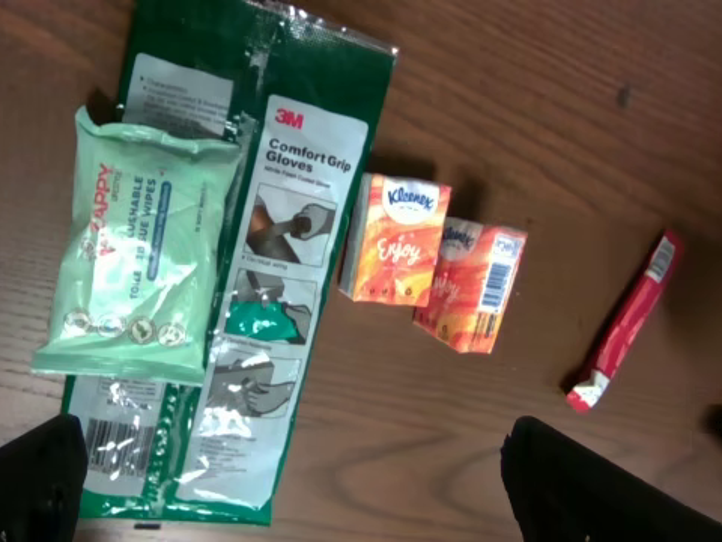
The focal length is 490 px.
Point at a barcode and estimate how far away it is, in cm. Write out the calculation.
Location: (118, 441)
Edges: (114, 472), (121, 424)
Size in pixels = √((121 - 114)² + (472 - 424)²) = 49 px
Real size ≈ 2.9 cm
Distance from the camera = focal length × real size / size in pixels = 490 × 2.9 / 49 = 29.0 cm
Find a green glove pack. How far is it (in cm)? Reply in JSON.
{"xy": [259, 77], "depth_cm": 25.5}
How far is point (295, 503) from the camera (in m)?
0.335
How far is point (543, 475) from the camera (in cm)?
8.0
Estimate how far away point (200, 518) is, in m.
0.300
